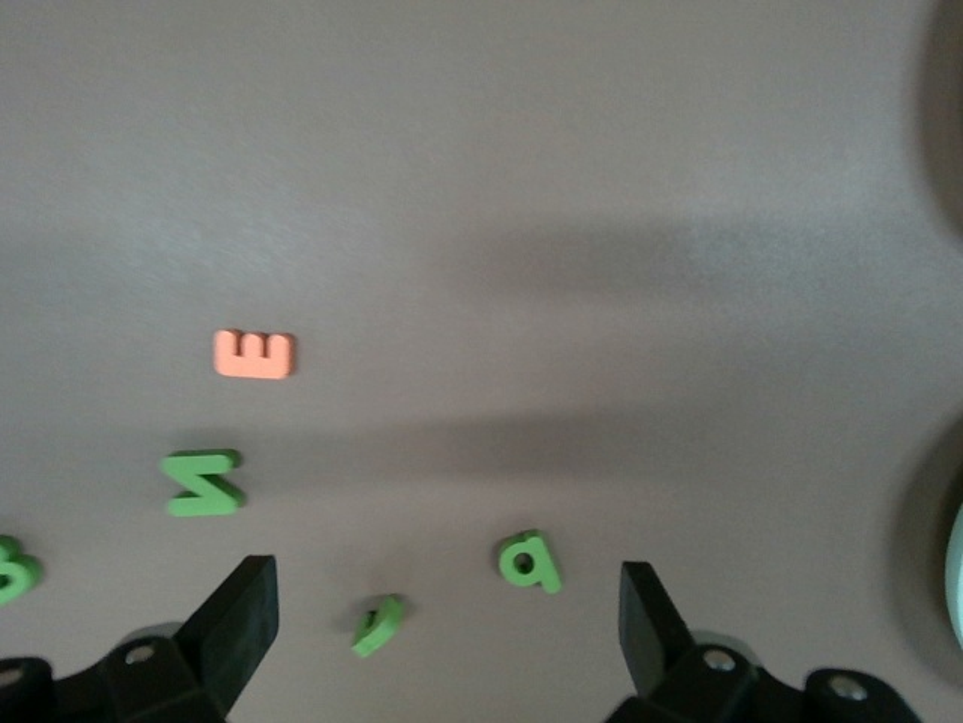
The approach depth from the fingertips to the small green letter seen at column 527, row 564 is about 124 millimetres.
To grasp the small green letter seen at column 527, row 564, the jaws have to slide right.
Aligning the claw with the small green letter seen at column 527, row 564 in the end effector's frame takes 31 millimetres right and 47 millimetres down.
